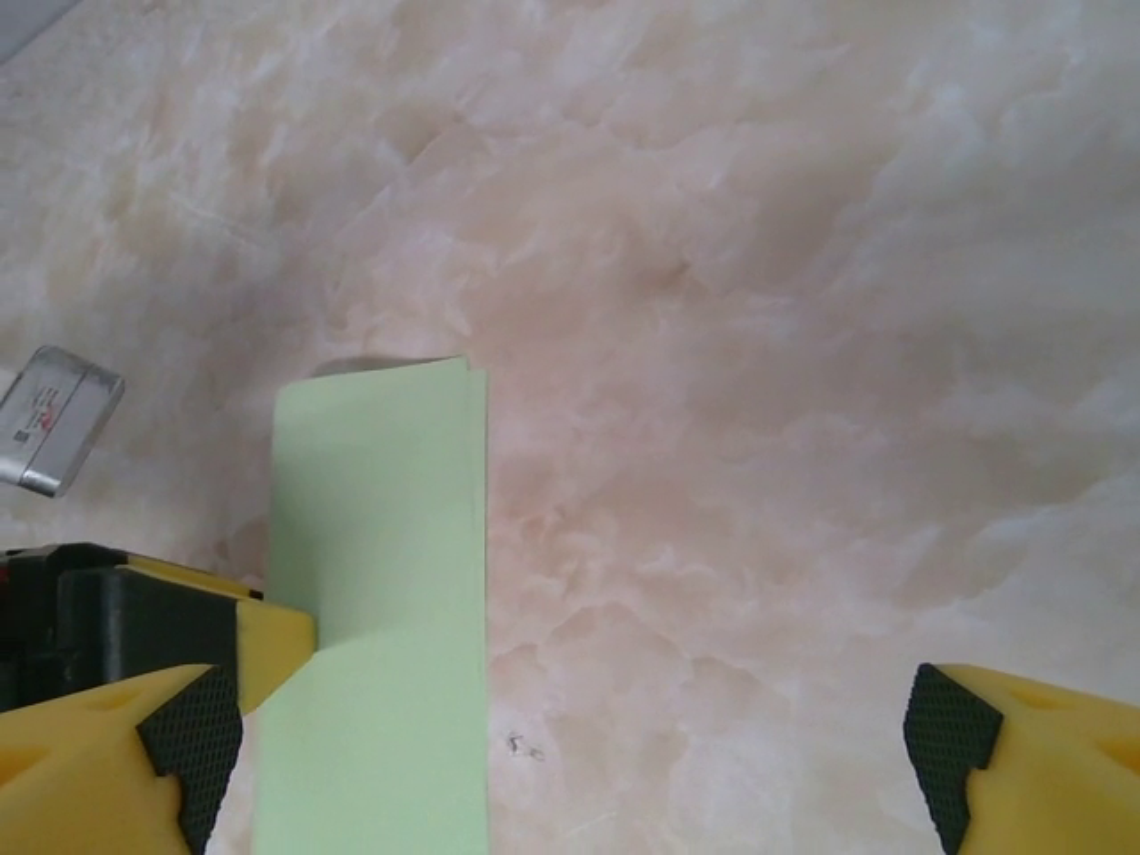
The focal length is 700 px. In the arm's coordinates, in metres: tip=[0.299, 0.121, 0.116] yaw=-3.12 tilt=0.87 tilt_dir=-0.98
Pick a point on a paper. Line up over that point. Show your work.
Paper: at (374, 734)
Spot straight below the gripper: (791, 658)
Error right in the picture ≈ -0.148 m
Error up in the picture ≈ -0.031 m
Picture right, in the arm's axes = (cos(yaw), sin(yaw)) = (cos(-3.12), sin(-3.12)) = (-1.000, -0.022)
Picture up, in the arm's axes = (-sin(yaw), cos(yaw)) = (0.022, -1.000)
Move = error right · picture right + error up · picture up = -0.148 · (-1.000, -0.022) + (-0.031) · (0.022, -1.000) = (0.147, 0.034) m
Target = tip + move = (0.299, 0.121) + (0.147, 0.034) = (0.446, 0.155) m
Length of the move = √(0.147² + 0.034²) = 0.151 m
Lined up before the move (within 0.02 m)? 0.151 ≥ 0.02, so no
